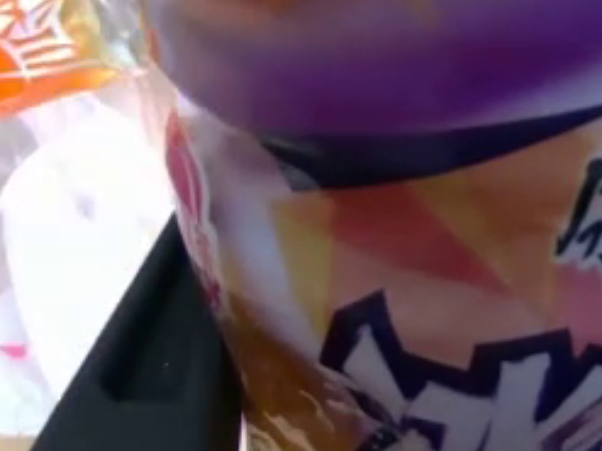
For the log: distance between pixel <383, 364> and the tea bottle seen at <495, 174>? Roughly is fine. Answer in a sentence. From pixel <383, 364> to the tea bottle seen at <495, 174> it is 2 cm.
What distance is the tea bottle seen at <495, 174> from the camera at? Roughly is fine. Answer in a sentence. The camera depth at the tea bottle seen at <495, 174> is 6 cm.
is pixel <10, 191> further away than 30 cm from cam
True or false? True
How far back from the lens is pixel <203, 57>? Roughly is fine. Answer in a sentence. Pixel <203, 57> is at a depth of 7 cm.
